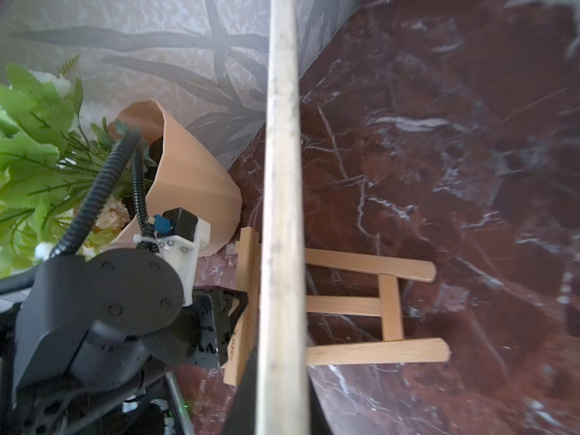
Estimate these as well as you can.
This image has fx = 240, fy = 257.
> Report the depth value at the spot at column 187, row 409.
I'd estimate 36.8 centimetres.
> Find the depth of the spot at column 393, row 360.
That's 24.5 centimetres.
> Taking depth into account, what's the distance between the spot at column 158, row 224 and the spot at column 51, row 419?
It's about 13.8 centimetres.
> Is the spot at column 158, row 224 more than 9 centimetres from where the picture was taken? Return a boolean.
true
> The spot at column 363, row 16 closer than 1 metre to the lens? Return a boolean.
true
